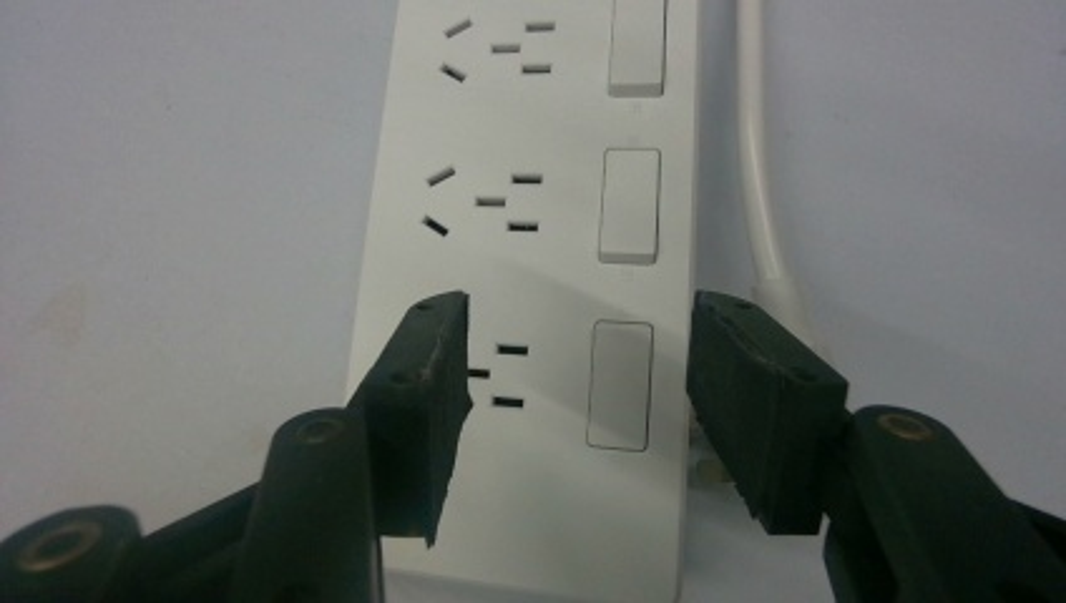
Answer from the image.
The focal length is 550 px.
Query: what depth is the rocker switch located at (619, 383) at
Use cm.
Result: 12.8
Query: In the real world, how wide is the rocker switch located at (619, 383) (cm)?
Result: 1.4
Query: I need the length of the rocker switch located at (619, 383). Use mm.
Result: 29
